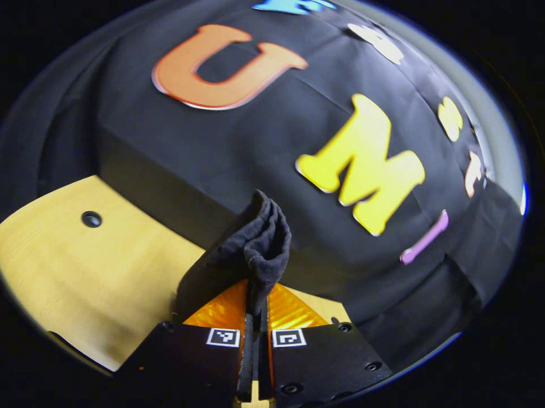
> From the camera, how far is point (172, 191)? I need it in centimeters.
36.7
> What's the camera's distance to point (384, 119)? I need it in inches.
14.4
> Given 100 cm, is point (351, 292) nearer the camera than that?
Yes.
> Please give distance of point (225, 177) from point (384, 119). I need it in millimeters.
443
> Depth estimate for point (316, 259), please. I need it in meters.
0.493
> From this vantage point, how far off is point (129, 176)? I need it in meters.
0.345
